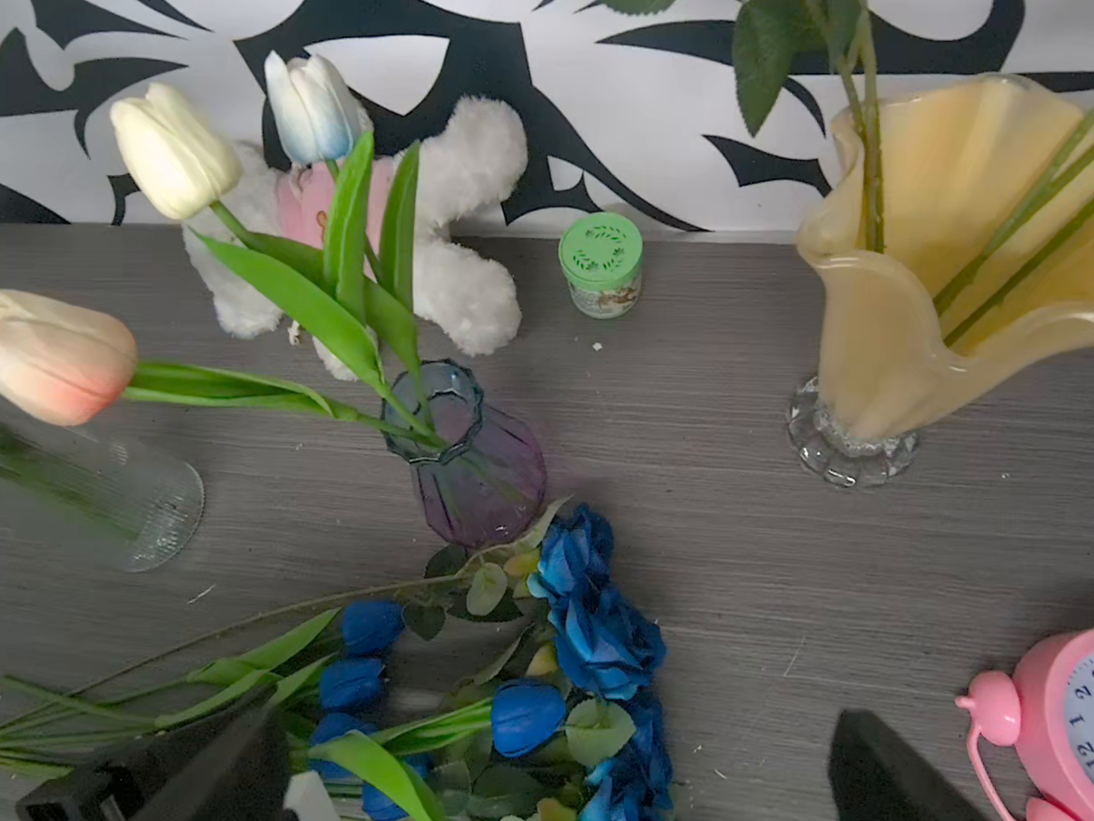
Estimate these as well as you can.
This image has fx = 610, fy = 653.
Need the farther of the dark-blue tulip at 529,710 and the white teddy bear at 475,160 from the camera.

It would be the white teddy bear.

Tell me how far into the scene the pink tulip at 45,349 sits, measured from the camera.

About 19.4 cm from the camera.

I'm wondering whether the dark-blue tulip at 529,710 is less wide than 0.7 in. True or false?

False

